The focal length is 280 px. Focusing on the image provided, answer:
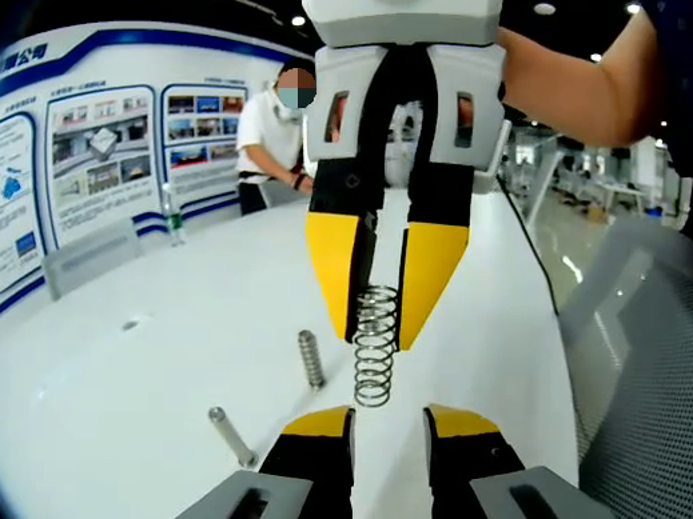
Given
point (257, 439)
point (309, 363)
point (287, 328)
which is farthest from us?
point (287, 328)

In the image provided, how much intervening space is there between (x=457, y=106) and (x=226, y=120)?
2.635 metres

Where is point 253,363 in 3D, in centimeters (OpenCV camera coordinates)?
(-10.1, 10.7, 27.5)

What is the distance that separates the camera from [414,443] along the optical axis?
167 millimetres

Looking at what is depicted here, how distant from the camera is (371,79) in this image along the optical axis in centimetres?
9.9

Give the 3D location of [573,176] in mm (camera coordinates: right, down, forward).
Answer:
(4649, -1852, 4347)

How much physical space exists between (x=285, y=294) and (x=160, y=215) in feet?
6.446

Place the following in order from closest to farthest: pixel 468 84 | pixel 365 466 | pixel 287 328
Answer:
pixel 468 84 → pixel 365 466 → pixel 287 328

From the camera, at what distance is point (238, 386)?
0.242 meters

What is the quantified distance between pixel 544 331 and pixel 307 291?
33.1 cm

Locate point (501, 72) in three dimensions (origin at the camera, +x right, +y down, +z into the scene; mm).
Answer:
(58, -76, 82)

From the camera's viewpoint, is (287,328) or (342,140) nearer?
(342,140)

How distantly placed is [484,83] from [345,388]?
0.240 meters

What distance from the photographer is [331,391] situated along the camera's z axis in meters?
0.229

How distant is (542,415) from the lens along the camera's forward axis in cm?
15.9

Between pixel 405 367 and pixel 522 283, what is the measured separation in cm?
25.6

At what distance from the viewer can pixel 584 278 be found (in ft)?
0.828

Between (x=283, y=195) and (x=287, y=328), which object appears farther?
(x=283, y=195)

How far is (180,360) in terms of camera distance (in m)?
0.281

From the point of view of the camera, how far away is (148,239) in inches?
68.88

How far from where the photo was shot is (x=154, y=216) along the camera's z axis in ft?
5.799

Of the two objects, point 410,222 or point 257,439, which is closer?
point 410,222

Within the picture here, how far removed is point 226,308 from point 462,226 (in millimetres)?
394
